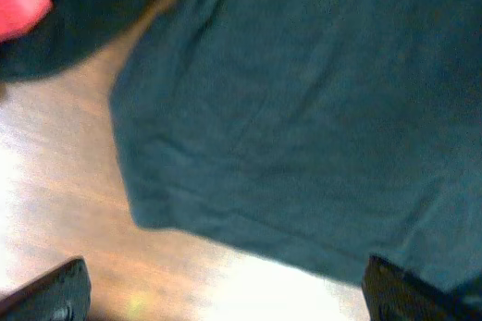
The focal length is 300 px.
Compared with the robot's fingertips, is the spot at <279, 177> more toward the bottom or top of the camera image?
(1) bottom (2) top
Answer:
(2) top
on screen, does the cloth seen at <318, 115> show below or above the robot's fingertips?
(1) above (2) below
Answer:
(1) above
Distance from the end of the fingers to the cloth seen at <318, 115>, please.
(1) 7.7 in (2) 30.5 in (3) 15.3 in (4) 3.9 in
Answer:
(1) 7.7 in
